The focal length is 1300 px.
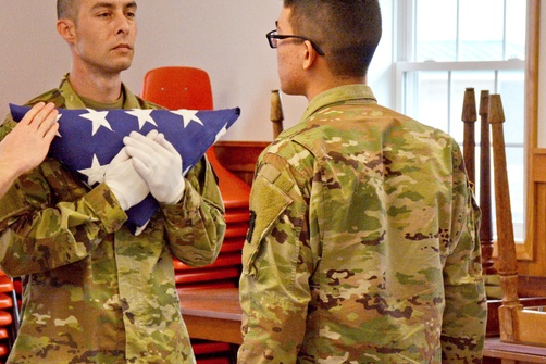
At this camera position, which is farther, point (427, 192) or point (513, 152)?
point (513, 152)

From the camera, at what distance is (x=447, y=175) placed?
237cm

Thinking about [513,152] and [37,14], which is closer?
[513,152]

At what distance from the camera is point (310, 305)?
90.8 inches

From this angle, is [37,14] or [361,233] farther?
[37,14]

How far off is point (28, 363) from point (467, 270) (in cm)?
99

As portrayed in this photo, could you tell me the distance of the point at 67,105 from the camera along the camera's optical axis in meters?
2.97

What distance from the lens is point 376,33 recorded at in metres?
2.40

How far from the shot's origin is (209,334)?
461 cm

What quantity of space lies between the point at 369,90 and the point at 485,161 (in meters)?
2.40

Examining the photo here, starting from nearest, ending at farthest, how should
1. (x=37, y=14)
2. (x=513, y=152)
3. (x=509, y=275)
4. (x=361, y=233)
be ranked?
(x=361, y=233), (x=509, y=275), (x=513, y=152), (x=37, y=14)

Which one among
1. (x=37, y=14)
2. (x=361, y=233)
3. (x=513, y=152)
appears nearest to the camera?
(x=361, y=233)

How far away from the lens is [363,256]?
7.47 ft

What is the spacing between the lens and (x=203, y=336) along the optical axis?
4.64 meters

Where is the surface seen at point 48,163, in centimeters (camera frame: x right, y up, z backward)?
(-50, 4, -289)

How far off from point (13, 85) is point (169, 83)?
1072mm

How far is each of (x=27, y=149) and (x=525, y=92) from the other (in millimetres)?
3008

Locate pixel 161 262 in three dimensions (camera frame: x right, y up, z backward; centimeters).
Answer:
(-25, -18, -295)

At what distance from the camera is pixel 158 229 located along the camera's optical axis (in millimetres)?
2930

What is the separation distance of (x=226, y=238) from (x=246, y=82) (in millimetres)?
904

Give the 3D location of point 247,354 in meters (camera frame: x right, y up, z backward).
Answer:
(-0.04, -0.30, -2.25)

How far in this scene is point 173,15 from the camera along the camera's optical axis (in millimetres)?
6407

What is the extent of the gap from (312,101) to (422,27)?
11.4 ft
